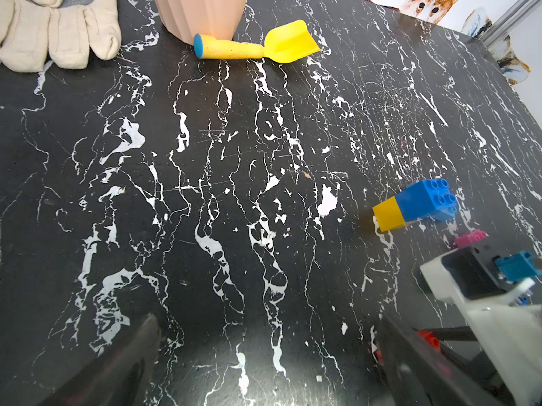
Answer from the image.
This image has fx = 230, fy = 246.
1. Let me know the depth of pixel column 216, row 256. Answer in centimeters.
Approx. 22.1 centimetres
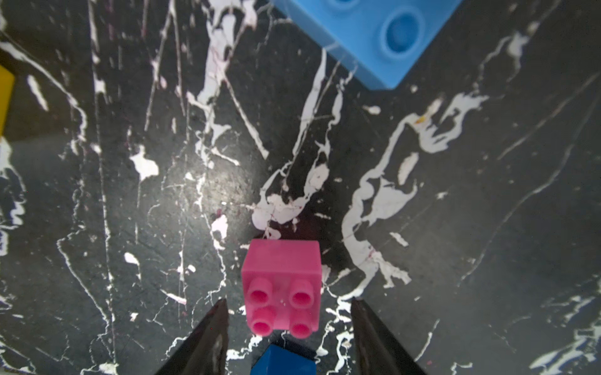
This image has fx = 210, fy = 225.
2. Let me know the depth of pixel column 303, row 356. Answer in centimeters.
Approx. 13.0 centimetres
